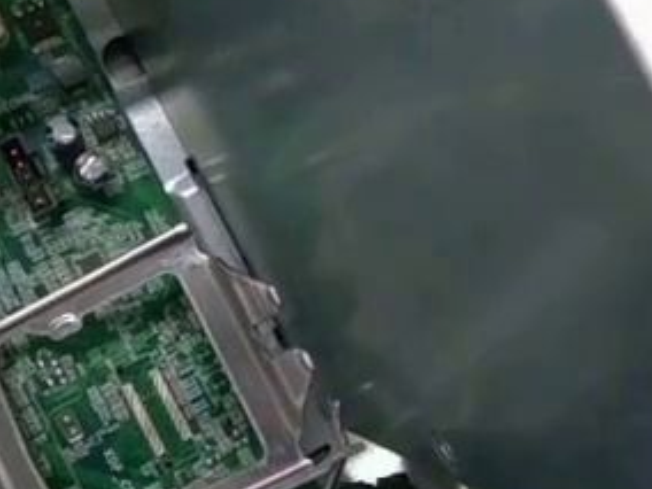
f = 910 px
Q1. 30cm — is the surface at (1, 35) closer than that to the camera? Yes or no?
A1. yes

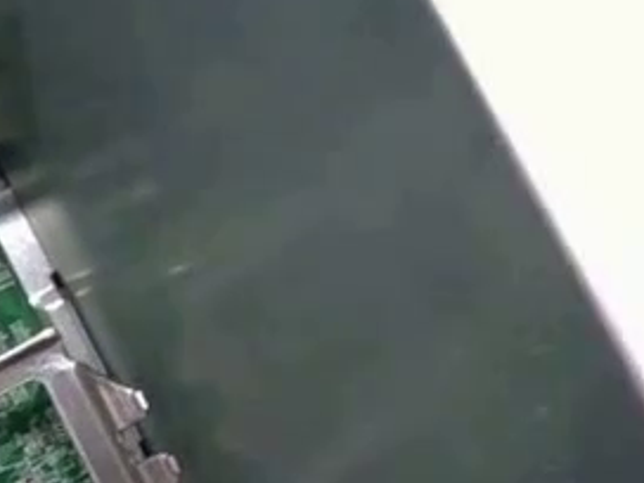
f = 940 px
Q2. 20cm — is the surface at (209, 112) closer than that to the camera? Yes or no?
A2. yes

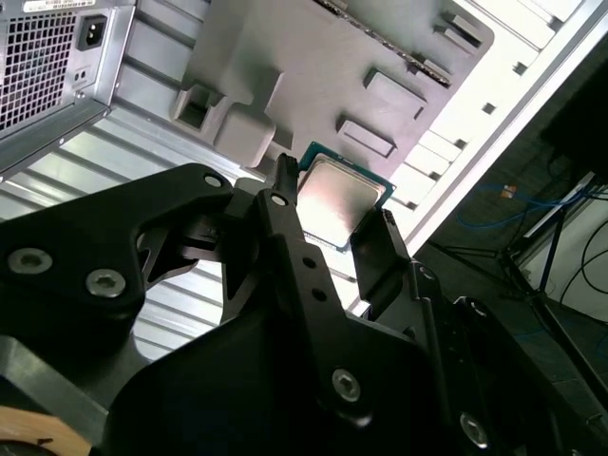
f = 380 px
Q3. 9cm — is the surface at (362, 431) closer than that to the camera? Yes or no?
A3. yes

